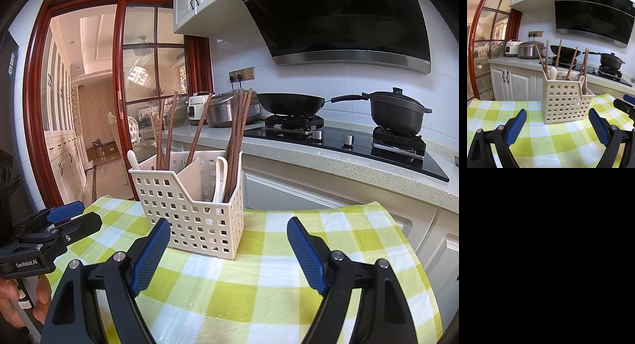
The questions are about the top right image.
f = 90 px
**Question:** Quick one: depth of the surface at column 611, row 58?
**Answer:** The camera is 568 millimeters from the surface at column 611, row 58.

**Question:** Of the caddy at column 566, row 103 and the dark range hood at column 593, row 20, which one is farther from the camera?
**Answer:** I'd go with the dark range hood.

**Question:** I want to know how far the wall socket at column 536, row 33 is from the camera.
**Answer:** Somewhere near 1127 millimeters.

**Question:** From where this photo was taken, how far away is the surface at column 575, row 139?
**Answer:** It's roughly 195 millimeters from the lens.

